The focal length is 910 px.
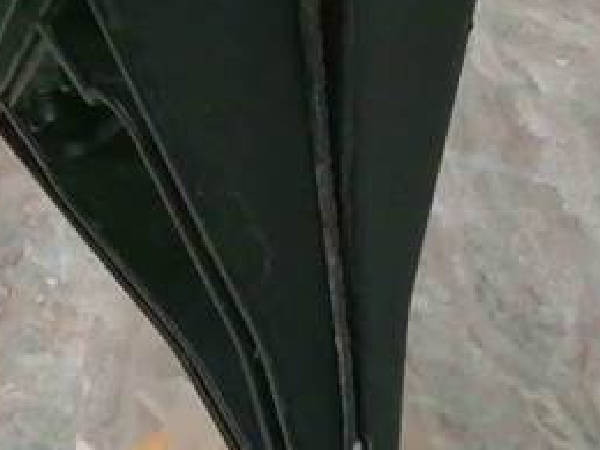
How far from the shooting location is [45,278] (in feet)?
1.363

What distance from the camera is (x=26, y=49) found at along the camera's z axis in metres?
0.104

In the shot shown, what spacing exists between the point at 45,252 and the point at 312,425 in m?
0.339

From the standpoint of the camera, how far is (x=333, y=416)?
103 millimetres

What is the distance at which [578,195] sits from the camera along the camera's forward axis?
0.554 m

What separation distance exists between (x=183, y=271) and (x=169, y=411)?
0.971 ft

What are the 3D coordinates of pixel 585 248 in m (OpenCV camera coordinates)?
(0.173, 0.014, 0.536)

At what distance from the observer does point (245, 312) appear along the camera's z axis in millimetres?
96

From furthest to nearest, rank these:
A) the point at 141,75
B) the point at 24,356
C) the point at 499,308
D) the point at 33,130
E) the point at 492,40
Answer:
the point at 492,40 > the point at 499,308 > the point at 24,356 > the point at 33,130 > the point at 141,75

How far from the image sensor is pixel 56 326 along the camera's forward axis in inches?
16.07

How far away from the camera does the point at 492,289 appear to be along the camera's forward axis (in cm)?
50.0

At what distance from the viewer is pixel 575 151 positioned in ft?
1.866

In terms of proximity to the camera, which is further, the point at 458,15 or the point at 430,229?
the point at 430,229

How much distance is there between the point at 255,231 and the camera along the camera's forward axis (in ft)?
0.306

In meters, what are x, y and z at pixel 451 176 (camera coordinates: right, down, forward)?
(0.089, -0.028, 0.523)

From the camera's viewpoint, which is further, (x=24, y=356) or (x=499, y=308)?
(x=499, y=308)

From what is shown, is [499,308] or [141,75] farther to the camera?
[499,308]

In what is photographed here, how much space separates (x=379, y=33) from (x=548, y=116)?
0.504 m

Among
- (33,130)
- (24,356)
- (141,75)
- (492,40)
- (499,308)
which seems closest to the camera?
(141,75)

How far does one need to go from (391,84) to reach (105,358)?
13.18 inches

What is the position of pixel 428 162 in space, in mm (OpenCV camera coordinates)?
(15, -7, 101)

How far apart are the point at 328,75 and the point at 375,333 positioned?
3.0 centimetres

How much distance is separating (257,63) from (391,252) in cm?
2.7
